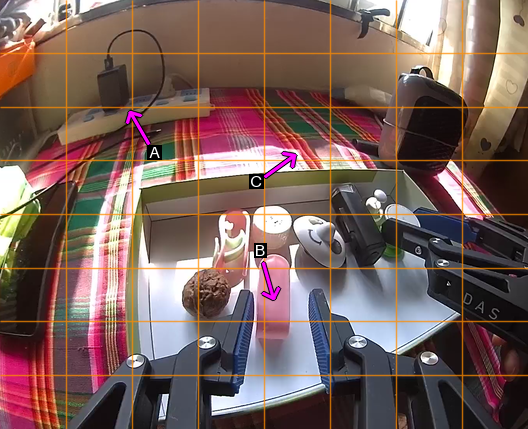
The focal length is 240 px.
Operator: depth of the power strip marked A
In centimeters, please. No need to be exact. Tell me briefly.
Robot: It's roughly 29 centimeters from the lens.
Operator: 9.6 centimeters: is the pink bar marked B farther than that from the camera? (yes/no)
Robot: Yes.
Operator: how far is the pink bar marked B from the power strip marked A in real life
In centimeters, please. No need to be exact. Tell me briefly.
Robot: Close to 32 centimeters.
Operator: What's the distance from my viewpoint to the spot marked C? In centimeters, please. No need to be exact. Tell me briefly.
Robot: Its depth is about 27 centimeters.
